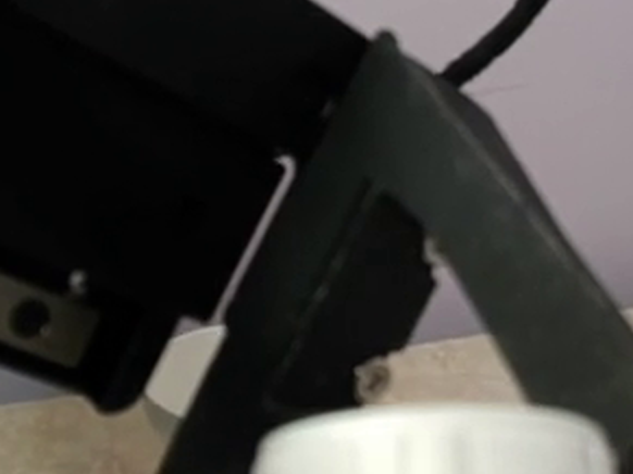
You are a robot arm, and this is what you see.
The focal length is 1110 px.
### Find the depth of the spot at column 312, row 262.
Roughly 14.3 cm from the viewpoint.

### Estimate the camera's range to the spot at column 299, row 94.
Around 14.8 cm.

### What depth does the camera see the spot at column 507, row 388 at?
Its depth is about 75.4 cm.

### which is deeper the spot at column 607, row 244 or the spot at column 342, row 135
The spot at column 607, row 244, by depth.

